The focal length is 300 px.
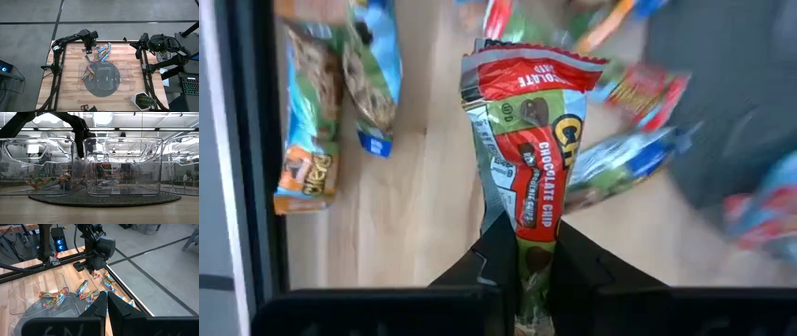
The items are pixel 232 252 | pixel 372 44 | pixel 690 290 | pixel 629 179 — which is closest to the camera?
pixel 690 290

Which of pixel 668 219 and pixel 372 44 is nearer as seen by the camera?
pixel 372 44

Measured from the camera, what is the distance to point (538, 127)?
0.249 ft

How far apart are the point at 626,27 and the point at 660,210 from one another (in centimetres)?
13.9

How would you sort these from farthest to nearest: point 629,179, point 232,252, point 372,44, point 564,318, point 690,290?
point 232,252
point 629,179
point 372,44
point 564,318
point 690,290

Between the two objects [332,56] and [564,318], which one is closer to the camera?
[564,318]

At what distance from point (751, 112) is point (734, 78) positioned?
0.029 meters

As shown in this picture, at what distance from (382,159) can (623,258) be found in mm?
205

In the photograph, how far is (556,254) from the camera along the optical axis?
0.080 meters

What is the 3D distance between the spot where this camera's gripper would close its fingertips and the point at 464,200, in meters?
0.122

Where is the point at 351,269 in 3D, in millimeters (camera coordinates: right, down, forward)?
(-119, 79, 241)

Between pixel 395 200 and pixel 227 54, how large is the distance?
0.426 ft

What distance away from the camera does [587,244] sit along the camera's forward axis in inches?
3.07

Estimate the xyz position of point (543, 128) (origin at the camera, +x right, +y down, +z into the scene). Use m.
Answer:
(0.011, -0.010, 0.076)

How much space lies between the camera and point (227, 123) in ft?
0.603

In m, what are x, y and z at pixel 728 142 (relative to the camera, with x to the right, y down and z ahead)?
(0.166, -0.021, 0.218)

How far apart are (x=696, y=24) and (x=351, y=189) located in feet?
0.850

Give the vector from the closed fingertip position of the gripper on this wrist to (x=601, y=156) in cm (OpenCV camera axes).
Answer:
(5.9, -2.8, 9.8)

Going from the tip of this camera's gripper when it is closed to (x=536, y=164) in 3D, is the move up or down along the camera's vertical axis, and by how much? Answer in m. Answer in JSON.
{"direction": "up", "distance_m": 0.021}

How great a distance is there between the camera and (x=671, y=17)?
190 millimetres

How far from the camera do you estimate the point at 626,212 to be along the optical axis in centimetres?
23.6

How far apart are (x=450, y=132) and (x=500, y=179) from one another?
134 millimetres

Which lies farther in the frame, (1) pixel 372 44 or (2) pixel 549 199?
(1) pixel 372 44

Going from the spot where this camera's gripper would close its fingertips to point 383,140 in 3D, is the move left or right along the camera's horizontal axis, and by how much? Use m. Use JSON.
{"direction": "left", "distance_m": 0.082}

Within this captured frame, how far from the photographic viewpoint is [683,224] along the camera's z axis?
242 mm

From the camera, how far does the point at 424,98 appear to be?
200 millimetres

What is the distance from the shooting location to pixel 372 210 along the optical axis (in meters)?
0.225
